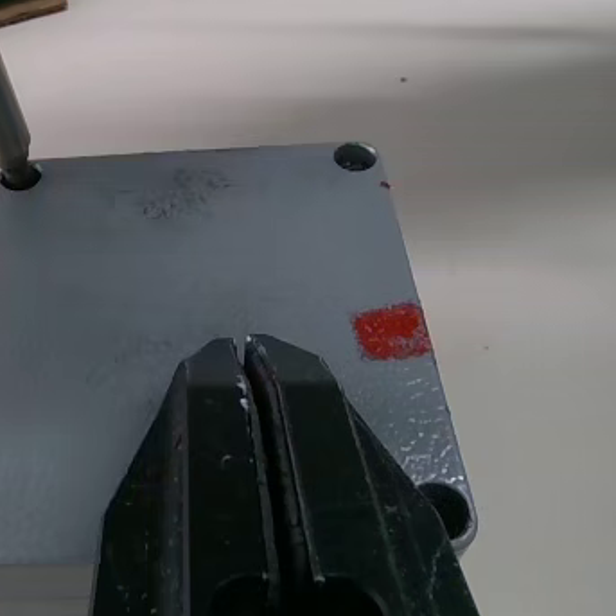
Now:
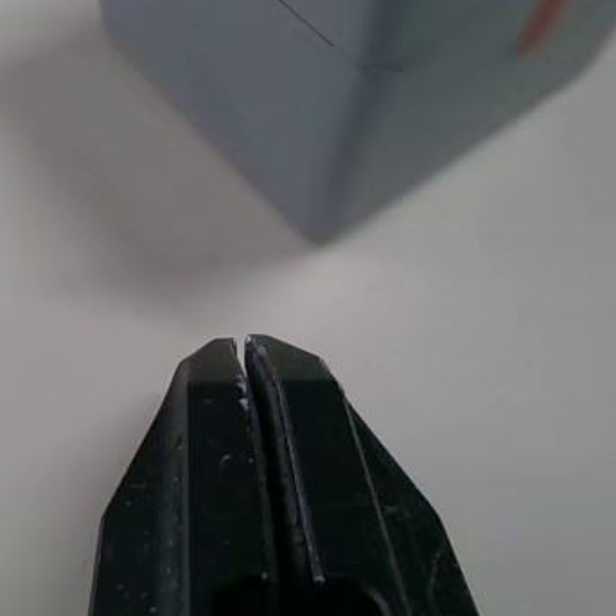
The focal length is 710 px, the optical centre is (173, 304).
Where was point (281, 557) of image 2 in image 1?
on the gripper
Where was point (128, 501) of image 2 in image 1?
on the gripper
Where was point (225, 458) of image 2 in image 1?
on the gripper
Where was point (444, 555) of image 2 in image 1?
on the gripper
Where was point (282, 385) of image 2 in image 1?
on the gripper
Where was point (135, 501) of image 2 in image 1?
on the gripper
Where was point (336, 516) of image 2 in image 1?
on the gripper
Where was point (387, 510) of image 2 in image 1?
on the gripper
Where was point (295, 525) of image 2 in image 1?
on the gripper
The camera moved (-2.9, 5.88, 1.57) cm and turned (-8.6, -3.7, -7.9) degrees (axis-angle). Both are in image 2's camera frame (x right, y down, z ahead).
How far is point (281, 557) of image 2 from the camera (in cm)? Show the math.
Same point in image 1: it moves with the camera, so can't triangulate
Estimated depth ≈ 6.2 cm
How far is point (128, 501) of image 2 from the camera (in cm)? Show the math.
Same point in image 1: it moves with the camera, so can't triangulate
Estimated depth ≈ 6.4 cm
